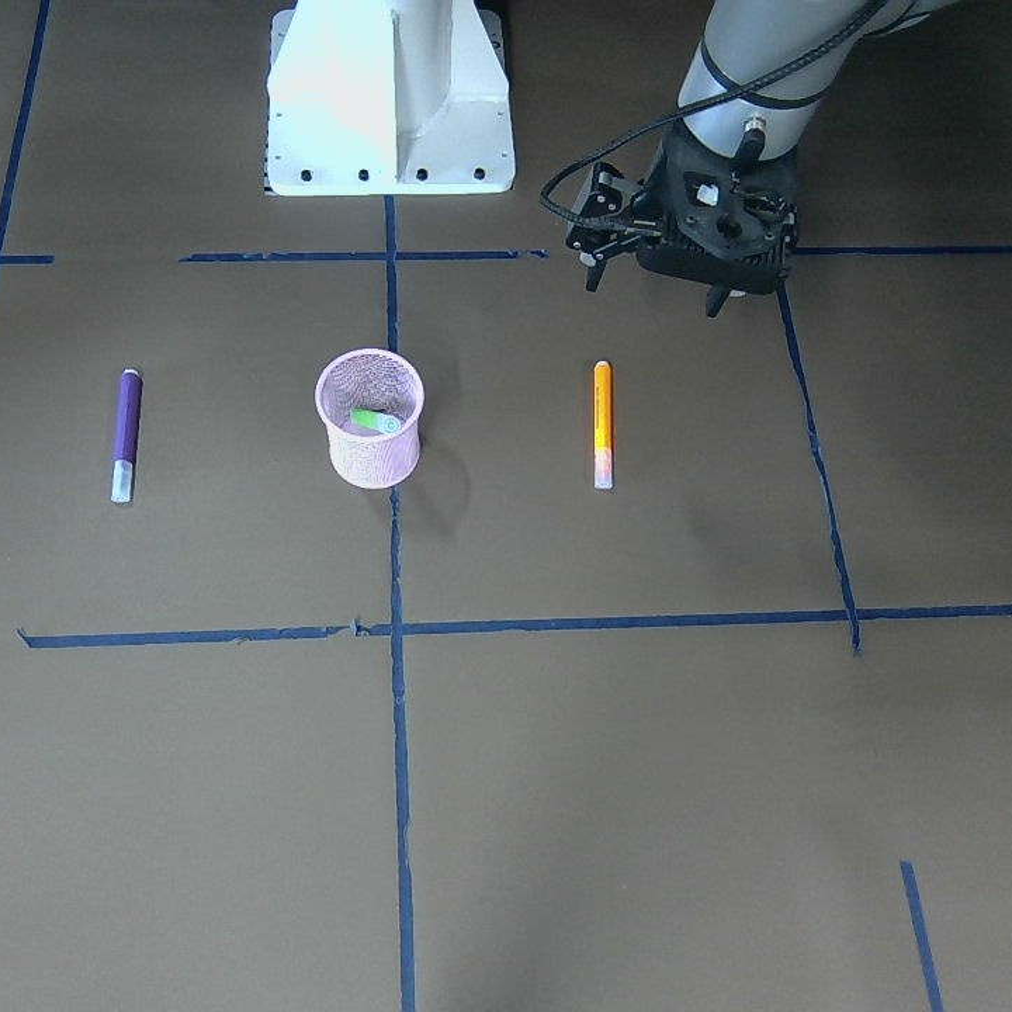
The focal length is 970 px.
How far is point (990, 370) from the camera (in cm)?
97.0
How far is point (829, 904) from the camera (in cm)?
75.5
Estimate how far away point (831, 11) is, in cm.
46.6
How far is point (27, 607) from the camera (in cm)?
82.6
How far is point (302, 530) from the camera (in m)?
0.869
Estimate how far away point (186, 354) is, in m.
0.937
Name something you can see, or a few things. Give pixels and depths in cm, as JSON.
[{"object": "orange highlighter pen", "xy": [603, 373], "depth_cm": 94.1}, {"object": "purple highlighter pen", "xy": [128, 406], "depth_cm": 90.1}]
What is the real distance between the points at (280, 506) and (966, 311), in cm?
72.9
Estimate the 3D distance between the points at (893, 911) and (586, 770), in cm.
25.7
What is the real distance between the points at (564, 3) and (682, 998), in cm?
106.0
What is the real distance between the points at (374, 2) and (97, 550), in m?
0.560
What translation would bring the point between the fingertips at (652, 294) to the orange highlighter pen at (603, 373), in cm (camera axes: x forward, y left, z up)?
21.9, 0.5, -2.7
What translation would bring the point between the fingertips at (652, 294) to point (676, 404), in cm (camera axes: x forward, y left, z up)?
21.5, -6.5, -5.7
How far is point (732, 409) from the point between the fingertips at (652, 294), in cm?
25.7
